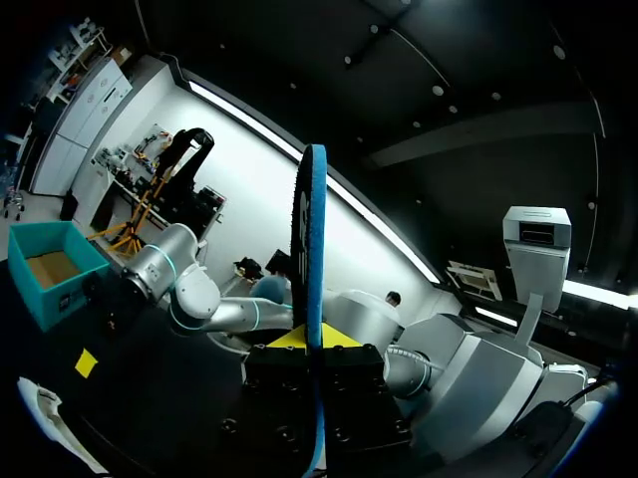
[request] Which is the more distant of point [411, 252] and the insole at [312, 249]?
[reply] point [411, 252]
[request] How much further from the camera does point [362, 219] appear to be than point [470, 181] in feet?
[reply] 5.1 ft
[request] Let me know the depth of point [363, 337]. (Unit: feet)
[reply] 1.0 ft
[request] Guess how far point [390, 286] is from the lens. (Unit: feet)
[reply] 13.3 ft
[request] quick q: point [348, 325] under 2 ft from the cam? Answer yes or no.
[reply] yes
